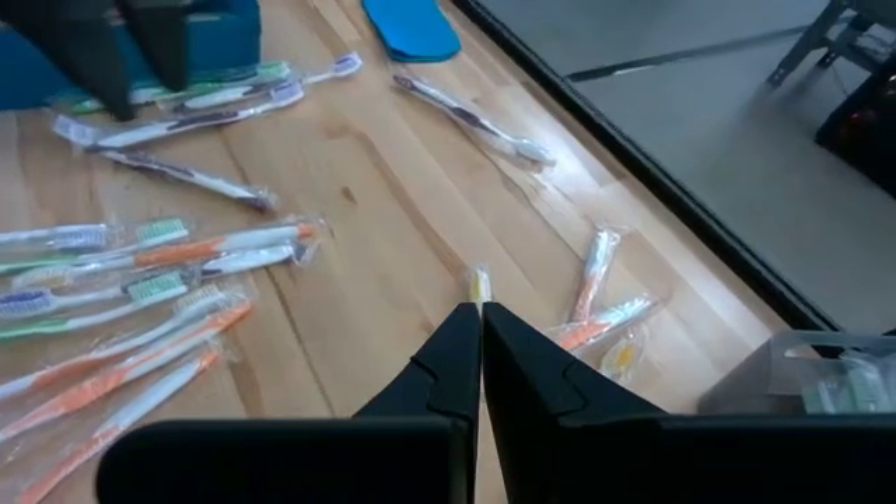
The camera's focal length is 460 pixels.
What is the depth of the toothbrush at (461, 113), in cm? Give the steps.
Actual span ~ 19.1 cm
Opposite edges: (394, 77), (553, 163)
Span in pixels = sqrt((553 - 394)**2 + (163 - 77)**2) = 181 px
Distance from the camera = focal length * actual span / span in pixels = 460 * 19.1 / 181 = 48.5 cm
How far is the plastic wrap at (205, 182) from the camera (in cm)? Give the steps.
Actual span ~ 14.2 cm
Opposite edges: (102, 153), (275, 202)
Span in pixels = sqrt((275 - 102)**2 + (202 - 153)**2) = 180 px
Distance from the camera = focal length * actual span / span in pixels = 460 * 14.2 / 180 = 36.3 cm
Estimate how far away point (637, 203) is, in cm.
44.2
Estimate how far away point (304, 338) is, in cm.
30.2
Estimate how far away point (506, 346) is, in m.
0.08
